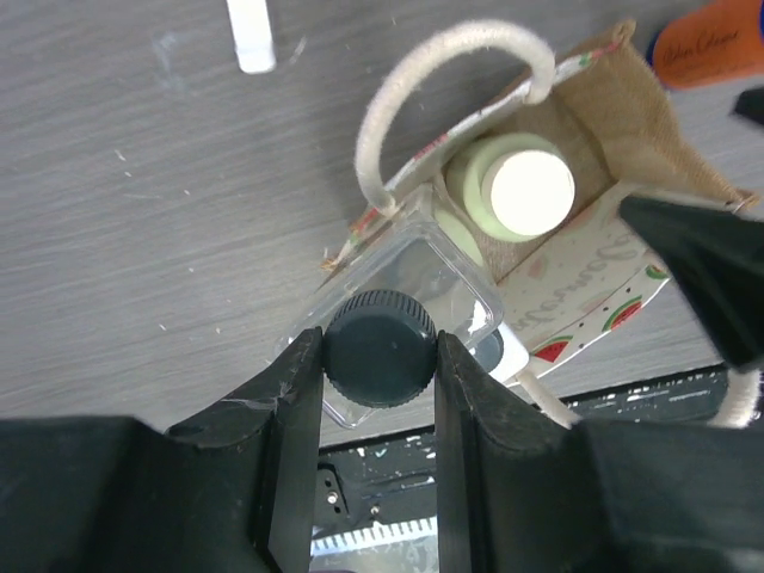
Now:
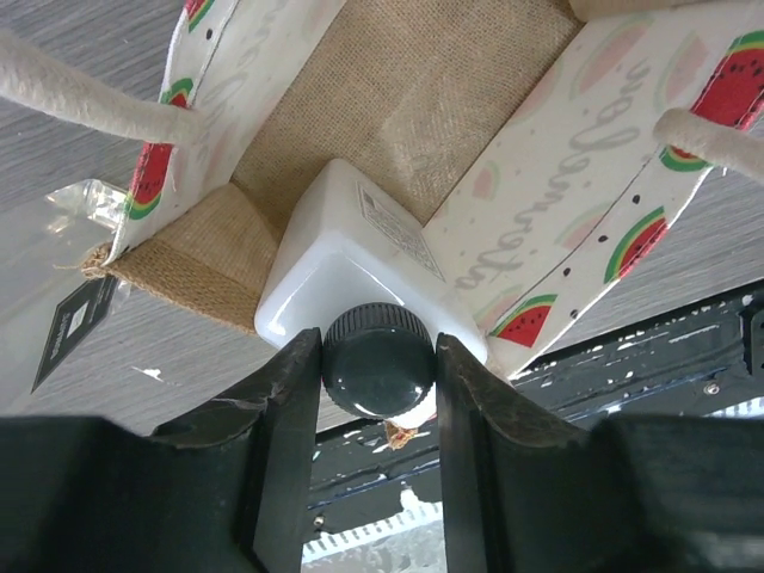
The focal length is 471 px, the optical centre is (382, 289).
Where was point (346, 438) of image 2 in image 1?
[408, 442]
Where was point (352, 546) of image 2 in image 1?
[397, 539]
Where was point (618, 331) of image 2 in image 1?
[629, 384]
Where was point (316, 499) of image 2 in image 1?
[376, 491]
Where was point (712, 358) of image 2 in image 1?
[706, 418]
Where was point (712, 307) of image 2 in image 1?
[704, 375]
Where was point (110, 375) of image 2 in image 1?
[248, 365]
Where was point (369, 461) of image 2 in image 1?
[422, 464]
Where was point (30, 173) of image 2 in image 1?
[236, 220]
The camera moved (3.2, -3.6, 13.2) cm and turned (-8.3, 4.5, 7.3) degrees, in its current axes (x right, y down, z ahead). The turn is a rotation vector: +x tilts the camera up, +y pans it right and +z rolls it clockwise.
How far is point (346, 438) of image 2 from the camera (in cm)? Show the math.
Match in image 1: (408, 442)
Lens distortion: small
With the camera's turn undone = (408, 442) rotated by (8.3, -4.5, -7.3) degrees = (385, 367)
Parallax in y = 367 - 438 = -71 px
Pixels from centre = 367 - 289 = 78 px
Depth = (focal length * move down - pixels from centre * move ahead) / parallax = (471 * (-3.6) - 78 * 13.2) / (-71) = (-1695.6 - 1029.6) / (-71) = -2725.2 / (-71) = 38.4 cm
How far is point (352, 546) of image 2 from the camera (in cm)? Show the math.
Match in image 1: (397, 539)
Lens distortion: small
With the camera's turn undone = (397, 539) rotated by (8.3, -4.5, -7.3) degrees = (386, 456)
Parallax in y = 456 - 546 = -90 px
Pixels from centre = 456 - 289 = 167 px
Depth = (focal length * move down - pixels from centre * move ahead) / parallax = (471 * (-3.6) - 167 * 13.2) / (-90) = (-1695.6 - 2204.4) / (-90) = -3900 / (-90) = 43.3 cm
